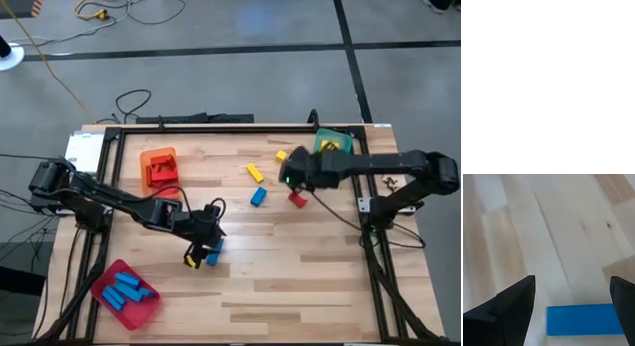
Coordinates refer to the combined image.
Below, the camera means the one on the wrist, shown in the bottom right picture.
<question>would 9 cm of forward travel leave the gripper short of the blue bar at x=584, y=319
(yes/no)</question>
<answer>No</answer>
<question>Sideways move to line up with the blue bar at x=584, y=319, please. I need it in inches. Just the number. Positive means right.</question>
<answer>0.6</answer>
